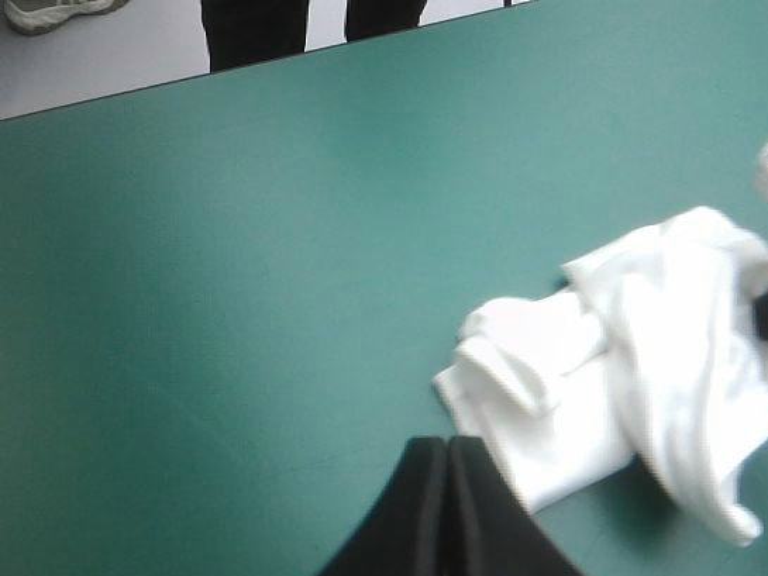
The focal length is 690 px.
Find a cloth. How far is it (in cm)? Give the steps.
Location: (643, 359)
Edge pixels: (576, 260), (702, 521)
Size in the image = sqrt((702 - 576)^2 + (521 - 260)^2) = 290 px
Physical size: about 19.4 cm
Depth = focal length * physical size / size in the image = 690 * 19.4 / 290 = 46.2 cm
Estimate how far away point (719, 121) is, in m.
0.589
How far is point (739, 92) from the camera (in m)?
0.605
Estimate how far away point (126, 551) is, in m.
0.409
